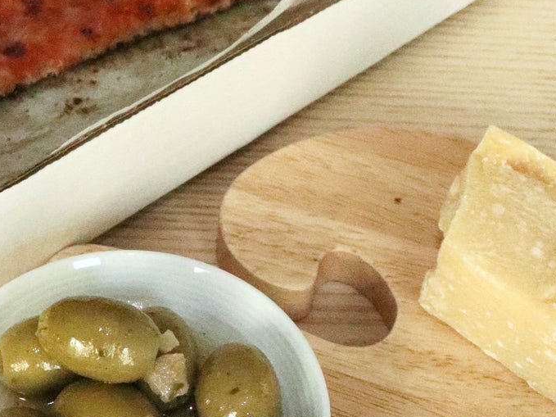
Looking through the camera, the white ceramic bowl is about 0.490 m away.
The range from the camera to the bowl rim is 0.486 m.
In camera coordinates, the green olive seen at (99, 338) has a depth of 0.451 m.
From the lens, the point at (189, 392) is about 0.472 m away.
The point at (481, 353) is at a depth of 0.500 m.
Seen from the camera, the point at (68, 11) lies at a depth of 0.571 m.
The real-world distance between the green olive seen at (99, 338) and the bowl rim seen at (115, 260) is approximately 0.041 m.
